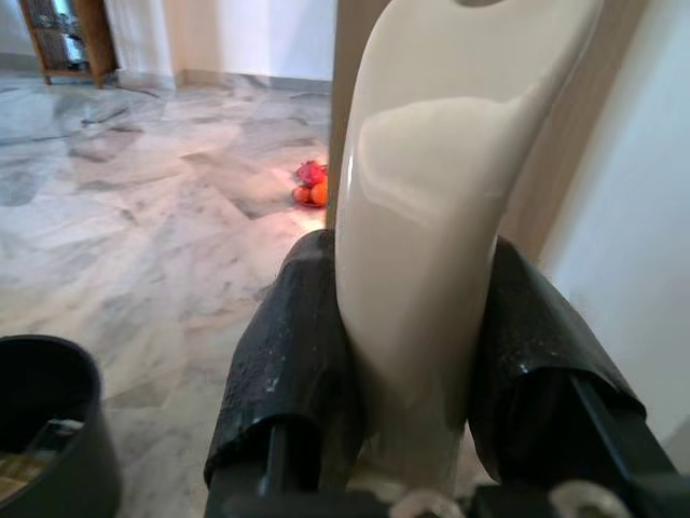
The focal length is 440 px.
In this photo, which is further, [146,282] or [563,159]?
[146,282]

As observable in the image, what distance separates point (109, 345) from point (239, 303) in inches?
12.15

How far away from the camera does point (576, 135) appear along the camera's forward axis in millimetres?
761

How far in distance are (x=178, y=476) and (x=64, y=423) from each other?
220mm

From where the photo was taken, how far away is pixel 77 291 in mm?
1132

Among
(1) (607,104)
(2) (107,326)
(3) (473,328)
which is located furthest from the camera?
(2) (107,326)

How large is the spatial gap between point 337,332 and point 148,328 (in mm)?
1098

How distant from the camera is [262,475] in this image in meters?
0.088

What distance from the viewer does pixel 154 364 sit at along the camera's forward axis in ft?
3.139

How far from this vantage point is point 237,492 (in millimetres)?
88

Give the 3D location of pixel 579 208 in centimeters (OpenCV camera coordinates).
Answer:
(43.2, -8.5, 80.9)

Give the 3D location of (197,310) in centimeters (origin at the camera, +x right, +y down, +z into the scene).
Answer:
(-37.4, 14.0, 110.4)

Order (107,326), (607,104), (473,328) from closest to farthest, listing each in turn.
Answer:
(473,328) < (607,104) < (107,326)

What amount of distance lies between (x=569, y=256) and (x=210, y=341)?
786 mm

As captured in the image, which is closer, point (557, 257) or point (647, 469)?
point (647, 469)

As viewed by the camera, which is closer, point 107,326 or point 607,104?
point 607,104

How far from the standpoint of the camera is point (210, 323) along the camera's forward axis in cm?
106.8

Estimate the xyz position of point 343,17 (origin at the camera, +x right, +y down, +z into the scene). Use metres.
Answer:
(-0.004, -0.350, 0.645)

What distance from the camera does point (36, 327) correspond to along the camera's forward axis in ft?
3.356

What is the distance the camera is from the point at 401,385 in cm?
6.5

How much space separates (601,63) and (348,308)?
2.576 ft

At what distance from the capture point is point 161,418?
85.9 centimetres
